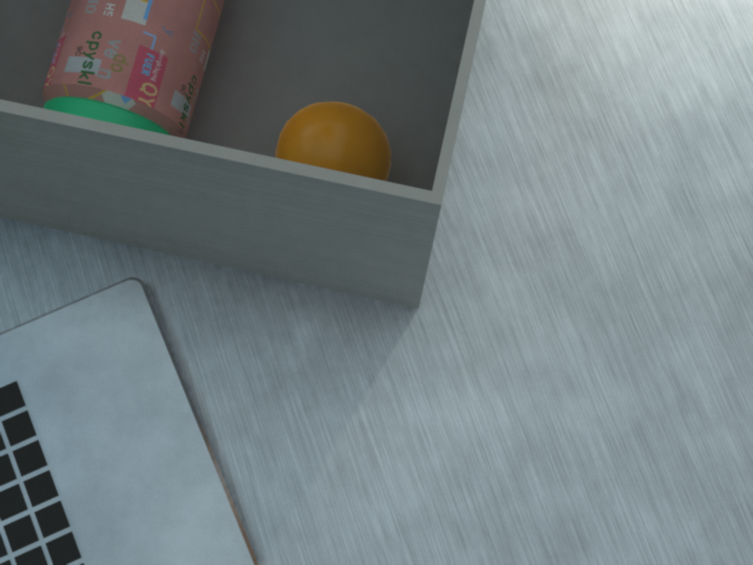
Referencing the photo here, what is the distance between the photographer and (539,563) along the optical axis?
53.0 centimetres

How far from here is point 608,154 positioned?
0.58 meters

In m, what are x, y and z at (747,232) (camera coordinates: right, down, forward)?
(0.233, -0.032, 0.571)

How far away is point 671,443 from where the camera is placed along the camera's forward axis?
54.4 centimetres

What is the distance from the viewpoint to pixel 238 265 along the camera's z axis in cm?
55.8

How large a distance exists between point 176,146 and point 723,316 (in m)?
0.37

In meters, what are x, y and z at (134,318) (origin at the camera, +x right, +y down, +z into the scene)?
(-0.146, 0.022, 0.550)

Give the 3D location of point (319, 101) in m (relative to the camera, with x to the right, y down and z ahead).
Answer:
(-0.037, -0.117, 0.588)

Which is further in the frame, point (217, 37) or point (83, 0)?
point (217, 37)

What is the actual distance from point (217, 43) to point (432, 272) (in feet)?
0.68

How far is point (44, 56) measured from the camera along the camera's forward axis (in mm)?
596

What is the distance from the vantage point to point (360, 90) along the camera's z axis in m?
0.59

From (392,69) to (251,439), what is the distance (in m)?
0.25

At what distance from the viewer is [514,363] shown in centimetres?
55.5

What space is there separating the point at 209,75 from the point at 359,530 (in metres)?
0.30

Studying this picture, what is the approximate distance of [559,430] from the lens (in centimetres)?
54.6

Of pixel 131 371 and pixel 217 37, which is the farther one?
pixel 217 37

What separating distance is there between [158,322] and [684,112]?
0.36 meters

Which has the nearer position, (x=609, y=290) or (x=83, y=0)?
(x=83, y=0)

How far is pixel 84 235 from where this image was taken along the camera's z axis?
1.875 feet

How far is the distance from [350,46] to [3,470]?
33.8 centimetres
